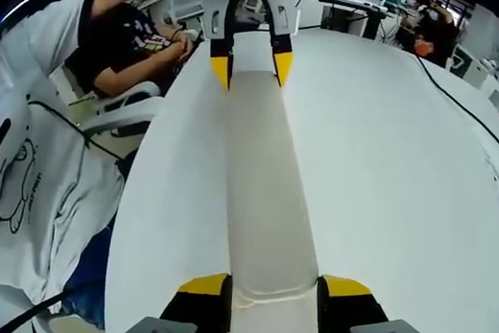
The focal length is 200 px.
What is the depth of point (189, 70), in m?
0.281
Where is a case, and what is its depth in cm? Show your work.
Pixel: (264, 177)
Edges: (227, 188), (301, 178)
Span in the image = √((301 - 227)² + (188 - 178)²) = 75 px
Actual span ≈ 5.1 cm
Distance = focal length × actual span / span in the image = 200 × 5.1 / 75 = 13.6 cm
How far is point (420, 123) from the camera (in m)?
0.250
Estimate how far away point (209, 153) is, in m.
0.196
